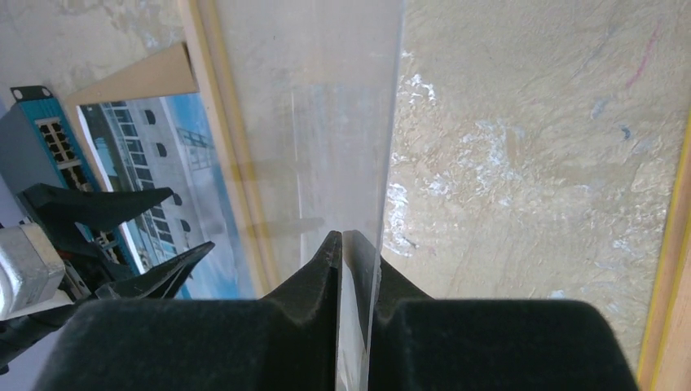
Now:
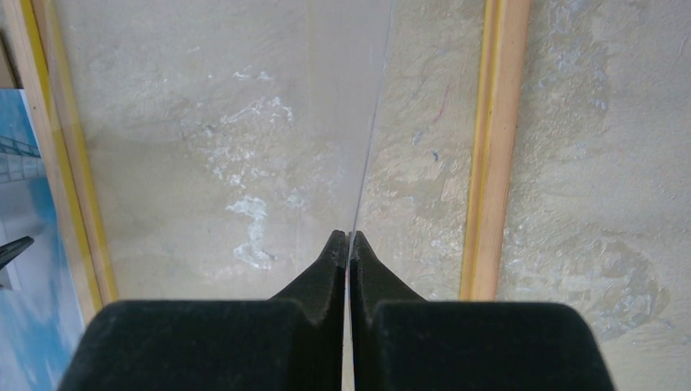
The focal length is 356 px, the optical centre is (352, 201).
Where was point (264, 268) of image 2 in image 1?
[405, 255]
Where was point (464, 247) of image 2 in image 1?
[662, 253]
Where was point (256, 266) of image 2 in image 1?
[397, 253]
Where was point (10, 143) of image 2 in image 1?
[197, 138]
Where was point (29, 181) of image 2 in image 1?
[212, 168]
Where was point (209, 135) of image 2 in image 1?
[345, 121]
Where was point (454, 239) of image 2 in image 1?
[649, 241]
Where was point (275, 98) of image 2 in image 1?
[415, 76]
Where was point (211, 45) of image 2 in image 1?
[347, 27]
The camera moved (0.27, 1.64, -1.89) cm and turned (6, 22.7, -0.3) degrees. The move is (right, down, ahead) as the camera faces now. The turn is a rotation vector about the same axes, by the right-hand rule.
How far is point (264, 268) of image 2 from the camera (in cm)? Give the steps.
In image 1: (405, 255)
Lens distortion: small
Corrected for the turn = (405, 255) rotated by (-6, -22.7, 0.3) degrees = (261, 296)
Shift in y = 296 - 268 = 28 px
Pixels from centre = 296 - 201 = 95 px
Depth = (focal length * move down - pixels from centre * move ahead) / shift = (356 * 1.64 - 95 * (-1.89)) / 28 = (583.84 - (-179.55)) / 28 = 763.39 / 28 = 27.3 cm
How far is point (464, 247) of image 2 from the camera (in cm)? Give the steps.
In image 1: (662, 253)
Lens distortion: small
Corrected for the turn = (662, 253) rotated by (-6, -22.7, 0.3) degrees = (473, 278)
Shift in y = 278 - 247 = 31 px
Pixels from centre = 278 - 201 = 77 px
Depth = (focal length * move down - pixels from centre * move ahead) / shift = (356 * 1.64 - 77 * (-1.89)) / 31 = (583.84 - (-145.53)) / 31 = 729.37 / 31 = 23.5 cm
